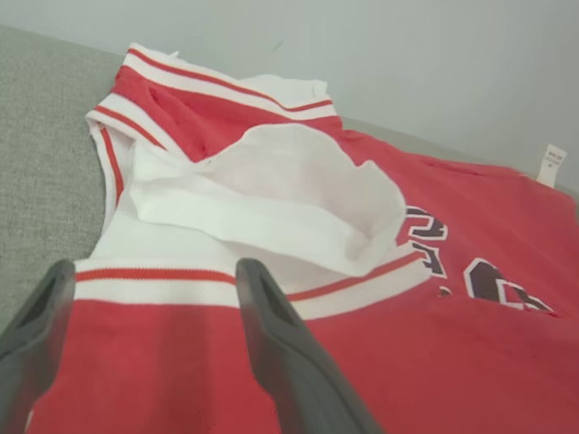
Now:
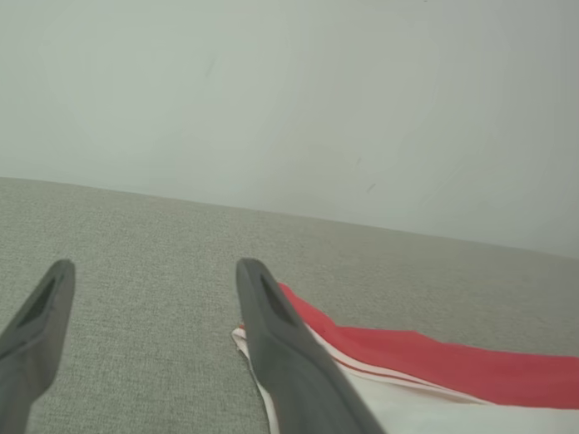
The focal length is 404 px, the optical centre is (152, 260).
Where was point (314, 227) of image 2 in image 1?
hidden
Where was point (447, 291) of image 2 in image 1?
hidden
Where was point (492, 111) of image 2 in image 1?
out of view
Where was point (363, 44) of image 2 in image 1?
out of view
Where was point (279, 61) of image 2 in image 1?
out of view
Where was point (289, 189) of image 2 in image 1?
[177, 36]
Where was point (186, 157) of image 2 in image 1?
out of view
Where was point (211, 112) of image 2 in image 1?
out of view
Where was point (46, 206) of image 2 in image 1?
out of view
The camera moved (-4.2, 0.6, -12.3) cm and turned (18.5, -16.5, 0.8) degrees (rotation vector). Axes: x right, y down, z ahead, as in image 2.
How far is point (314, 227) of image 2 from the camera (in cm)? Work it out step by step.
Same point in image 1: hidden, so can't triangulate
Depth ≈ 42.3 cm
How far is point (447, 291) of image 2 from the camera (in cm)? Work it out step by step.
Same point in image 1: hidden, so can't triangulate
Depth ≈ 33.4 cm
